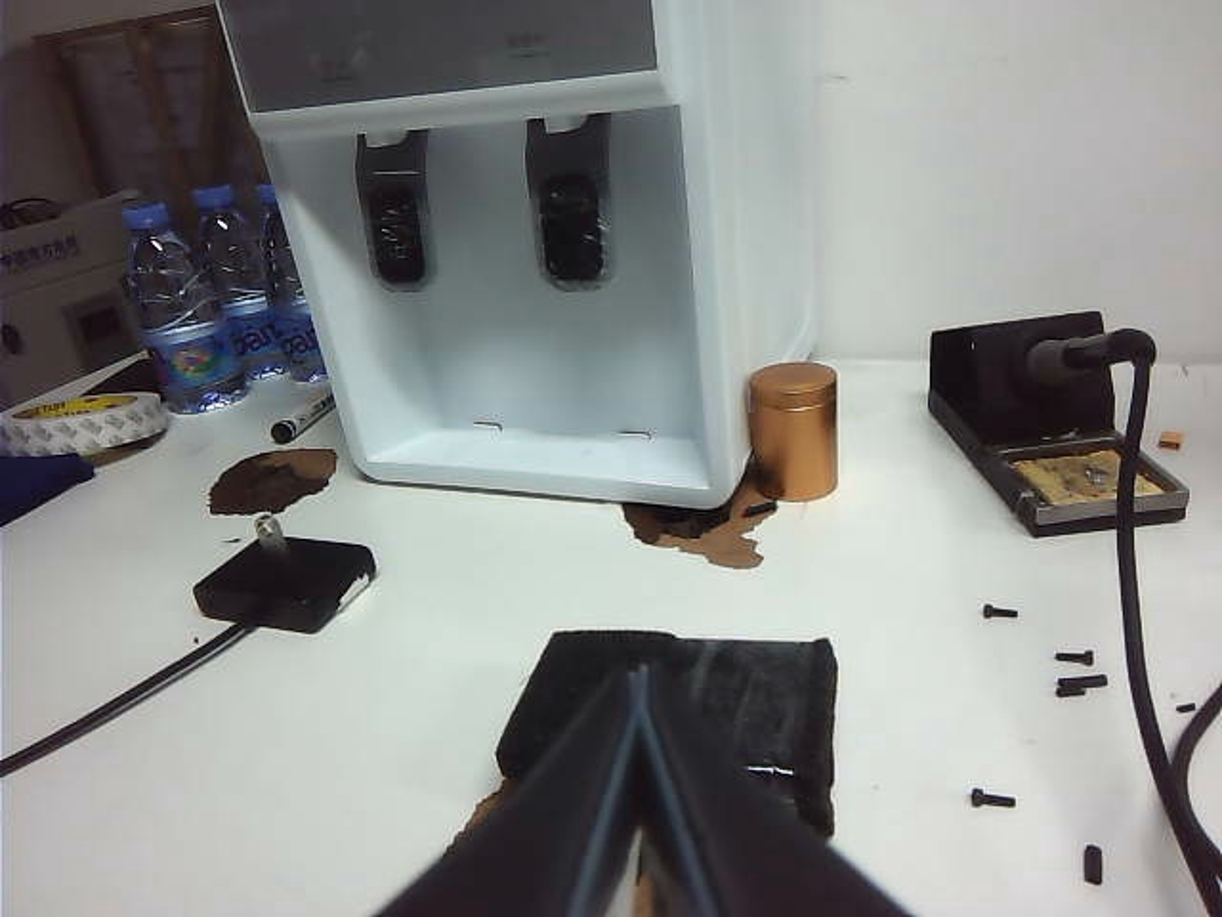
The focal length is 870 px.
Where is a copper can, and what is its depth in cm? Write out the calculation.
Location: (791, 411)
Endpoints: (791, 363), (794, 499)
Size in the image = √((794 - 791)² + (499 - 363)²) = 136 px
True size ≈ 7.4 cm
Distance from the camera = focal length × true size / size in the image = 870 × 7.4 / 136 = 47.3 cm
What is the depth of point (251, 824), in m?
0.32
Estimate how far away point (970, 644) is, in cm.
35.6
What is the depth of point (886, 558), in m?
0.41
